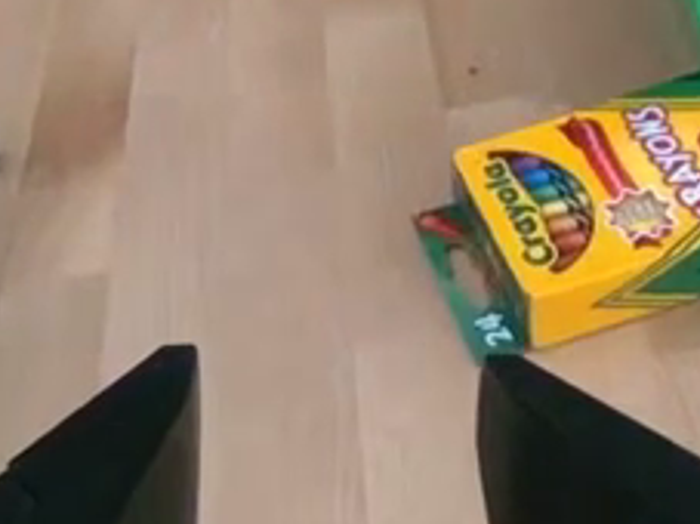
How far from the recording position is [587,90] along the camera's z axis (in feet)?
1.373

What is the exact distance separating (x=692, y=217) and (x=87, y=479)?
0.954ft

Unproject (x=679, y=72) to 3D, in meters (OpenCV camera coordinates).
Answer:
(0.132, -0.077, 0.418)

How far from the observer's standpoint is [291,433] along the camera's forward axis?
0.338 metres

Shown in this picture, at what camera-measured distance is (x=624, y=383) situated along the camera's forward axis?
33.1 centimetres

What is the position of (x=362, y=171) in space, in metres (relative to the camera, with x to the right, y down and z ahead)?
(0.004, -0.037, 0.411)

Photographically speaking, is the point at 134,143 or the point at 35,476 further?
the point at 134,143

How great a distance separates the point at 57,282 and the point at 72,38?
170 mm

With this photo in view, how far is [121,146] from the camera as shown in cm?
44.6

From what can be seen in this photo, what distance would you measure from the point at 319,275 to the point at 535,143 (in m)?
0.092

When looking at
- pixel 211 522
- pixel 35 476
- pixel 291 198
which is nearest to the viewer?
pixel 35 476

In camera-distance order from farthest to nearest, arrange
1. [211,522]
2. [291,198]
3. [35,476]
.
[291,198]
[211,522]
[35,476]

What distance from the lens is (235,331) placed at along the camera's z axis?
36.8 centimetres

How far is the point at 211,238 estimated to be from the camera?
0.400 meters

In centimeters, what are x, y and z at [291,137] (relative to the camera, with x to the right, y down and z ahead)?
(-2.6, -5.4, 43.0)

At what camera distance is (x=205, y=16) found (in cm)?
50.0

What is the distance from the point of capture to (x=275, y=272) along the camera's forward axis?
0.384 meters

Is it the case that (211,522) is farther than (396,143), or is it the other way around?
(396,143)

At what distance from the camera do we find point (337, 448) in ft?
1.089

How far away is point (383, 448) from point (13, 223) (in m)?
0.199

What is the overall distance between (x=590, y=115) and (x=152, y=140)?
0.630ft

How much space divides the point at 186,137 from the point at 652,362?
0.219 metres
